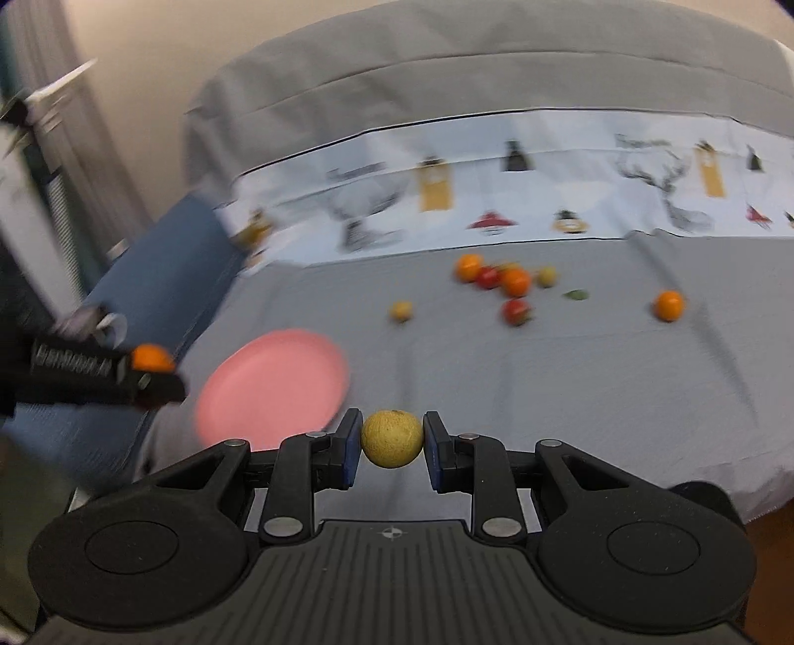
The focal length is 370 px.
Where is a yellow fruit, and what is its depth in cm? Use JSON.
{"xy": [392, 437], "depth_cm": 12.1}
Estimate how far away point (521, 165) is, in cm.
64.2
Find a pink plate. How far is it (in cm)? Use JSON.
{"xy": [285, 386], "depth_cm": 44.4}
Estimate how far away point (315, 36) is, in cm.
55.4
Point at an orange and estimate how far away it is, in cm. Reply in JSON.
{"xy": [668, 307], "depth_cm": 36.7}
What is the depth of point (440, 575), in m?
0.046
